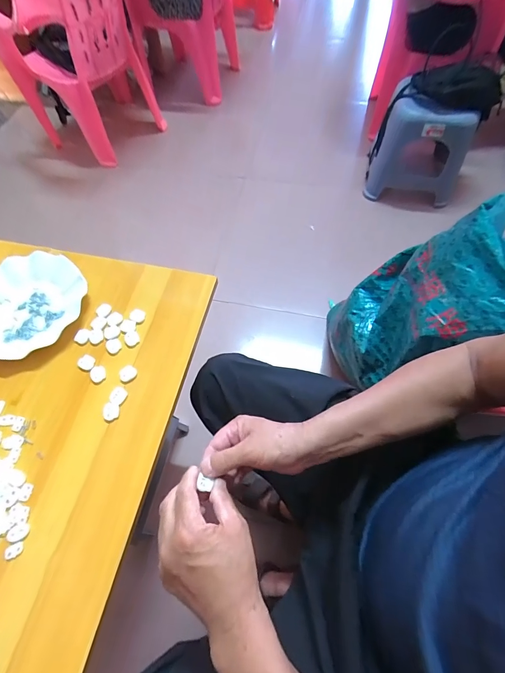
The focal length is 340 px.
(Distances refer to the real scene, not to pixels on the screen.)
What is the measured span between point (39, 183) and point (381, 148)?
1498 mm

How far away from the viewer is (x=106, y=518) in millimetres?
423

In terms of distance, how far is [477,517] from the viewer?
0.891ft

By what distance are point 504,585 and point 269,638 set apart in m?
0.188

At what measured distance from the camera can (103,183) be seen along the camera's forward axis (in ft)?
5.031

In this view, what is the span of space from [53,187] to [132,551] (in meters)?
1.592

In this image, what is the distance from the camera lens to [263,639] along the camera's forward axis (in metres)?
0.282

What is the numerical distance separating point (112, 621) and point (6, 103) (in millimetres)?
2317

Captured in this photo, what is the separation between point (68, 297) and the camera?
51.2 centimetres

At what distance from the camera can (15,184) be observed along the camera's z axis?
157.1cm

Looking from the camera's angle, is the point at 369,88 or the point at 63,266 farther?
the point at 369,88

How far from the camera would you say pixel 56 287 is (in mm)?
539

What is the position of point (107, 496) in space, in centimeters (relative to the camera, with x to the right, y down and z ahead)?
(-18.7, 20.7, 43.2)

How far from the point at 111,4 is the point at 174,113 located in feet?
1.845

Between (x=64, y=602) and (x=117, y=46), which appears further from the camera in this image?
(x=117, y=46)

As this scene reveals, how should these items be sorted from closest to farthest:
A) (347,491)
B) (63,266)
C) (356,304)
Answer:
(347,491), (63,266), (356,304)

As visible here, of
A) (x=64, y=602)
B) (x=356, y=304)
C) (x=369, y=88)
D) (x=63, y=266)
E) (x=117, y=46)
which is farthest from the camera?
(x=369, y=88)

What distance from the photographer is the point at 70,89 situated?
1242 mm

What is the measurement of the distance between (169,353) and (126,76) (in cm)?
168.0

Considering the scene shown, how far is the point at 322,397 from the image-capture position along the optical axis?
1.579 ft

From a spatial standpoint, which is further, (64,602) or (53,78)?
(53,78)

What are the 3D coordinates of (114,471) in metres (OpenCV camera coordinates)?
(-0.182, 0.178, 0.443)

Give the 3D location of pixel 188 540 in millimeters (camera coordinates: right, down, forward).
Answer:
(-57, 181, 297)
